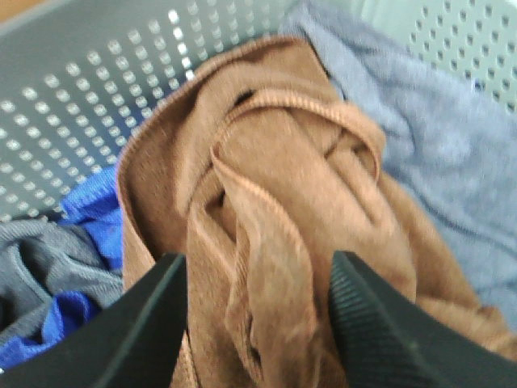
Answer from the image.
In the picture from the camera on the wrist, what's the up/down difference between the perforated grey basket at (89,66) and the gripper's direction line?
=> Offset is 5.4 cm up.
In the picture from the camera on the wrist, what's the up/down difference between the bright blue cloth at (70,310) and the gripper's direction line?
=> Offset is 6.0 cm down.
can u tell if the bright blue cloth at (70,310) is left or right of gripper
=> I'm going with left.
